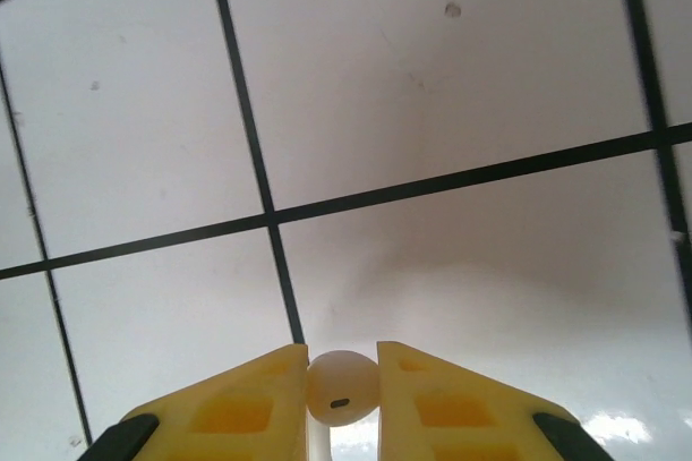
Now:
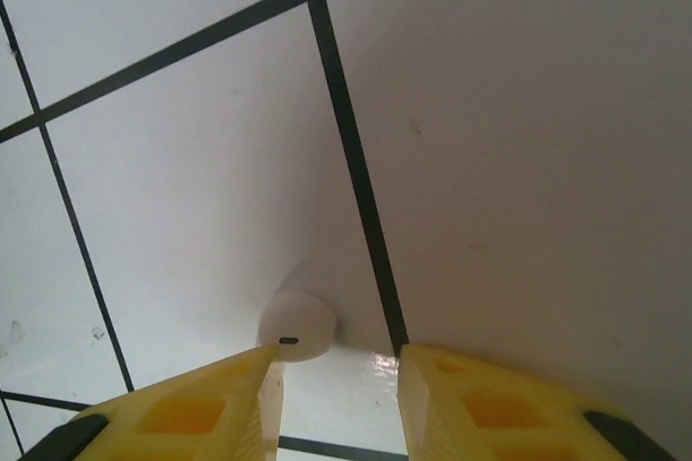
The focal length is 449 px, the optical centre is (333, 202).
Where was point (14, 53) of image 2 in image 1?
[32, 216]
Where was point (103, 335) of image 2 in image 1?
[80, 443]
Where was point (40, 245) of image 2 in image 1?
[29, 364]
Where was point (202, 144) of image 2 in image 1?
[186, 302]
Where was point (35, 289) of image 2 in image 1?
[16, 401]
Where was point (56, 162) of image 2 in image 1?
[57, 300]
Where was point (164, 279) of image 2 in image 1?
[145, 397]
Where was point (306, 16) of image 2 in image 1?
[265, 234]
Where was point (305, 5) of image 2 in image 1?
[265, 228]
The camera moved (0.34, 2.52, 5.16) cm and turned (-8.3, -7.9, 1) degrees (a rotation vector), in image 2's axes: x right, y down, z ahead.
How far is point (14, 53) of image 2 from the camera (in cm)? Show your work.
Same point in image 1: (32, 216)
Lens distortion: small
With the camera's turn undone = (32, 216) rotated by (8.3, 7.9, -1) degrees = (113, 156)
Shift in y = 156 − 53 = 103 px
Pixels from centre = 156 − 202 = -46 px
Depth = (focal length × move down − pixels from centre × move ahead) ÷ shift = (449 × 2.52 − (-46) × 5.16) ÷ 103 = (1131.48 − (-237.36)) ÷ 103 = 1368.84 ÷ 103 = 13.3 cm
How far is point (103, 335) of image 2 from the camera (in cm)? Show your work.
Same point in image 1: (80, 443)
Lens distortion: small
With the camera's turn undone = (80, 443) rotated by (8.3, 7.9, -1) degrees = (172, 356)
Shift in x = 172 − 103 = 69 px
Pixels from centre = 172 − 333 = -161 px
Depth = (focal length × move right − pixels from centre × move ahead) ÷ shift = (449 × 0.34 − (-161) × 5.16) ÷ 69 = (152.66 − (-830.76)) ÷ 69 = 983.42 ÷ 69 = 14.3 cm
